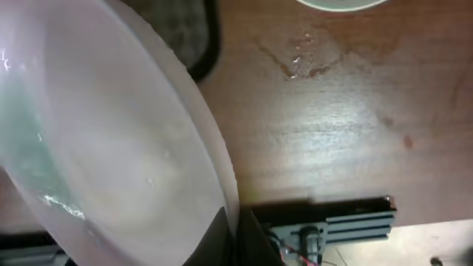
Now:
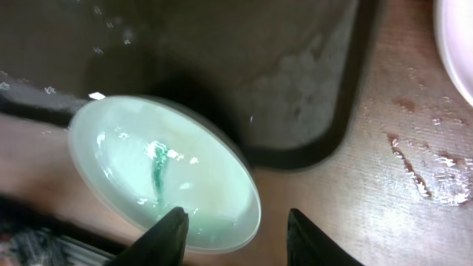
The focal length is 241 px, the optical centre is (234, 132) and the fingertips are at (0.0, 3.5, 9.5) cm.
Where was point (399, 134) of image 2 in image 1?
[259, 35]
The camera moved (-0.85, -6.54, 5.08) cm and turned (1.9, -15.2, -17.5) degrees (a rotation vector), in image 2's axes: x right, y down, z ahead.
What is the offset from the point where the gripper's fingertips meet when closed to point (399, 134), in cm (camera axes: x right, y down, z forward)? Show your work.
Same point in image 1: (259, 35)
Lens distortion: small
Without the rotation = (259, 35) rotated by (-1.9, 15.2, 17.5) degrees = (355, 59)
Shift in y = 59 - 134 = -75 px
Pixels from centre = 59 - 132 = -73 px
Depth = (focal length · move down - pixels from centre · move ahead) / shift = (241 · (-6.54) - (-73) · 5.08) / (-75) = (-1576.14 - (-370.84)) / (-75) = -1205.3 / (-75) = 16.1 cm
Right of the camera ≈ 11.2 cm
Down from the camera ≈ 0.2 cm
From the fingertips = (right, down, depth) - fingertips = (11.2, 0.2, 16.1) - (0.0, 3.5, 9.5) = (11.2, -3.3, 6.6) cm
Between the fingers? no
